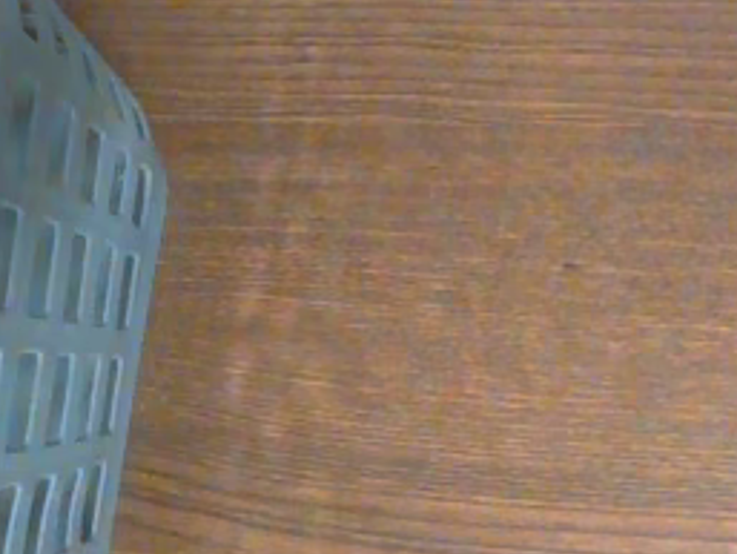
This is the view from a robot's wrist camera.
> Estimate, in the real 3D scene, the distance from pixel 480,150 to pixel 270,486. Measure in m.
0.153 m.
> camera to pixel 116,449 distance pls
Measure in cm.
35.9 cm.
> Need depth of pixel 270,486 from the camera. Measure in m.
0.360 m.
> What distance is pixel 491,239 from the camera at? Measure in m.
0.357 m.
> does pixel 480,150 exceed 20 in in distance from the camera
No.
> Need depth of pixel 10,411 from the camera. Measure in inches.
10.0 in.
